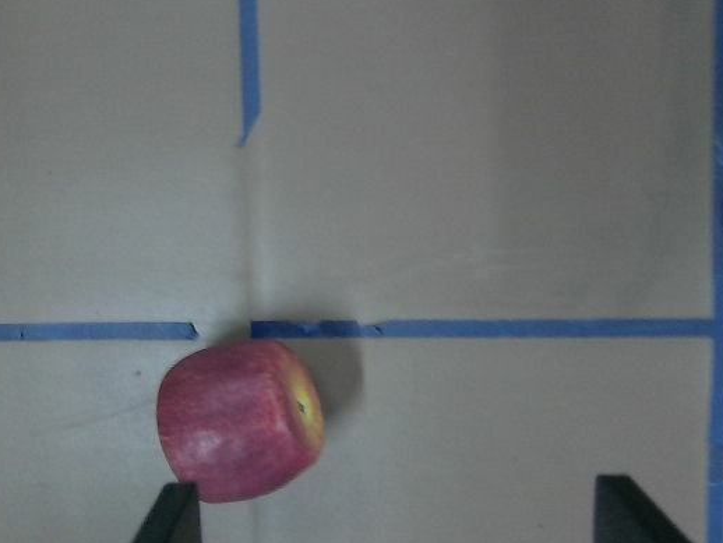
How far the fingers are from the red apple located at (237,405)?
The fingertips are 0.156 m from the red apple located at (237,405).
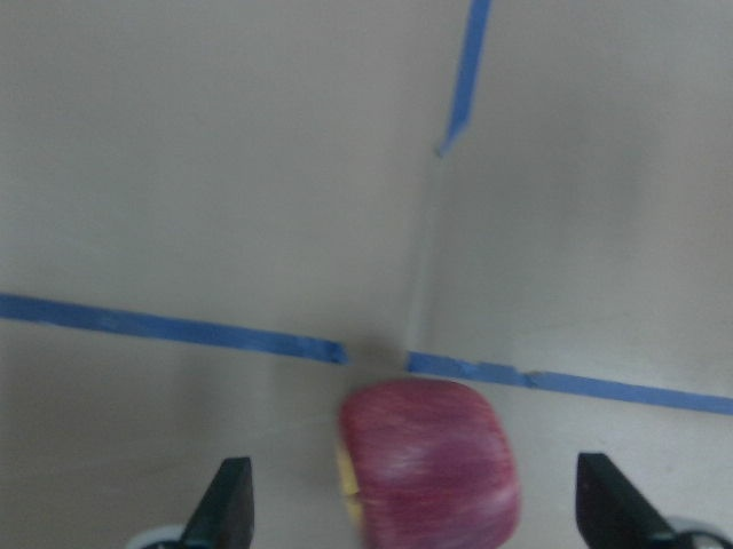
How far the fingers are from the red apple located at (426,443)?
The fingertips are 0.053 m from the red apple located at (426,443).
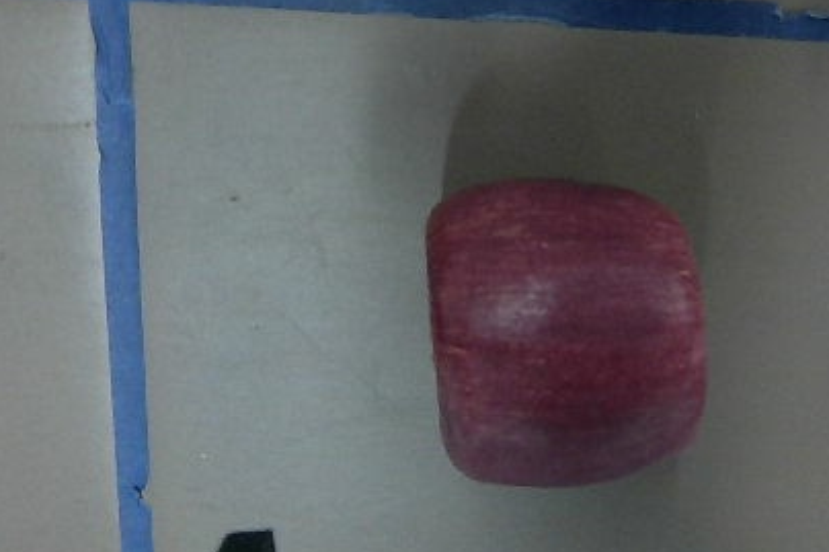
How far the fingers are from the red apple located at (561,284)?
The fingertips are 0.066 m from the red apple located at (561,284).
